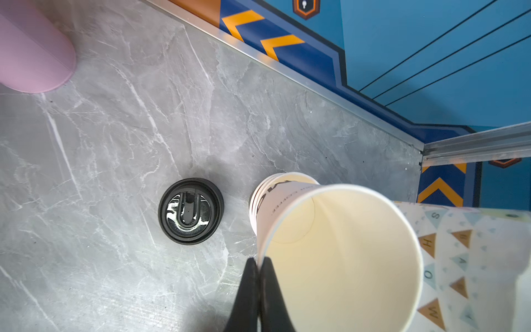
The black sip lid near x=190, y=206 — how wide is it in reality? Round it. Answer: 4 inches
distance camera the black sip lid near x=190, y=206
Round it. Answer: 10 inches
